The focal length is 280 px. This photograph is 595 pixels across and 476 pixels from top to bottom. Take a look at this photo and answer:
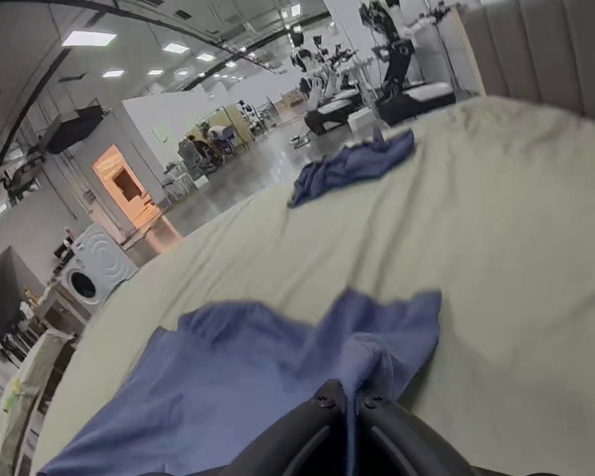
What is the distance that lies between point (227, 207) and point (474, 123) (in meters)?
3.031

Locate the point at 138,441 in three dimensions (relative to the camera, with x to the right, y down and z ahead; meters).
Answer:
(-0.251, 0.282, 0.296)

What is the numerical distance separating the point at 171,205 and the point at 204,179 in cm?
121.7

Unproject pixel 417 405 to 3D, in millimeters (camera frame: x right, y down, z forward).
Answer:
(99, 144, 192)

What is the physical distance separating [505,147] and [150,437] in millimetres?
810

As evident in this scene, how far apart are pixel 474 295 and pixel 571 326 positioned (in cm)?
11.1

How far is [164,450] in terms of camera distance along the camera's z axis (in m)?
0.273

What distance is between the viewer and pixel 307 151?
3512mm

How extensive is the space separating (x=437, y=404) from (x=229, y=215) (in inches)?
35.55

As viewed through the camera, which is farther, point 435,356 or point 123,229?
point 123,229

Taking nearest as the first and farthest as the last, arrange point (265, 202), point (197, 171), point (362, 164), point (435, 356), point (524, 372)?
point (524, 372), point (435, 356), point (362, 164), point (265, 202), point (197, 171)

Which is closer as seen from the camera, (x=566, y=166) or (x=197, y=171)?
(x=566, y=166)

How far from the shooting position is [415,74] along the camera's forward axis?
3516mm

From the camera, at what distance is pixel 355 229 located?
0.474 m

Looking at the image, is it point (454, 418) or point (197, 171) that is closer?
point (454, 418)

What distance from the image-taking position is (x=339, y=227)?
0.506 meters

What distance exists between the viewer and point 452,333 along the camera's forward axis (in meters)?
0.230

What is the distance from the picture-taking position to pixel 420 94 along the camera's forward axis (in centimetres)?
202.1

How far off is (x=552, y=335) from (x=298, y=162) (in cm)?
327.5

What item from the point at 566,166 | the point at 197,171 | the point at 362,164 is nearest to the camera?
the point at 566,166

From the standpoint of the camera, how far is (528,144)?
410 millimetres

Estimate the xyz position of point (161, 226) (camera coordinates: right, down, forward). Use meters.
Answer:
(-2.675, -0.272, 5.140)

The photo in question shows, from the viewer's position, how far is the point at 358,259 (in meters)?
0.403
